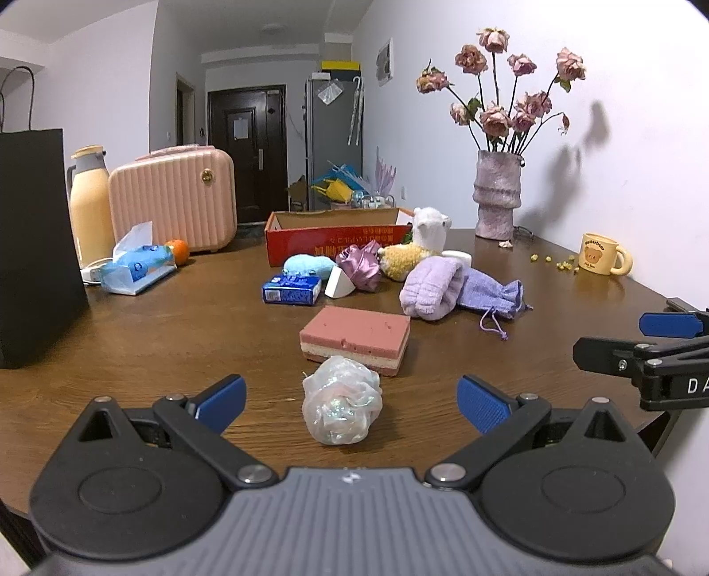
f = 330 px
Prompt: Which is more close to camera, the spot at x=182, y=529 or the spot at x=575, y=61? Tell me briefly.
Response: Going with the spot at x=182, y=529.

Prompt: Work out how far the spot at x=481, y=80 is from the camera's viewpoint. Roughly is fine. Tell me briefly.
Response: Roughly 104 centimeters from the viewpoint.

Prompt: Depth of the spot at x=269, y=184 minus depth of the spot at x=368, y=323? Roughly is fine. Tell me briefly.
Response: Something like 436 centimeters.

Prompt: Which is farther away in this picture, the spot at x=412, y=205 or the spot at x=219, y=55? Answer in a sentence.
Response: The spot at x=219, y=55 sits farther back.

